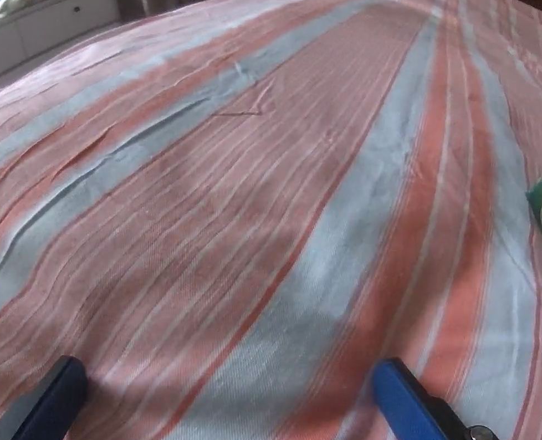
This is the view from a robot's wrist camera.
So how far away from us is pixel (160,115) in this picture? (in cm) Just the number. 17.7
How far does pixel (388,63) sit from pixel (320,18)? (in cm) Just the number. 14.5
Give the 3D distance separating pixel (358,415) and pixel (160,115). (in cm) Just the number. 16.9
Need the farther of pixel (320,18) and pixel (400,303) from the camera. pixel (320,18)
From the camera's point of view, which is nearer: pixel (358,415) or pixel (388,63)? pixel (358,415)
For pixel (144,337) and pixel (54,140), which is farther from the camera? pixel (54,140)
